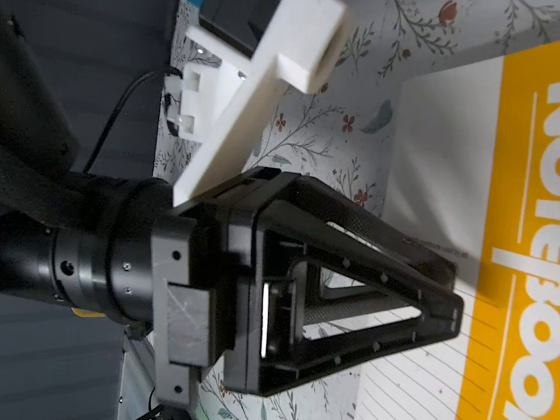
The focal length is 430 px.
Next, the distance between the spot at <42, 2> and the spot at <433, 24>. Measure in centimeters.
51.7 centimeters.
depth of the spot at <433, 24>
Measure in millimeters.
229 millimeters.
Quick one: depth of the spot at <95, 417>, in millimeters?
717 millimeters.
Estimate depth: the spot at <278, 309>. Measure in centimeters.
15.1 centimeters.
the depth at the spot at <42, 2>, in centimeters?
56.3 centimeters.
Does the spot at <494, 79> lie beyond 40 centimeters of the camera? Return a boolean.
False
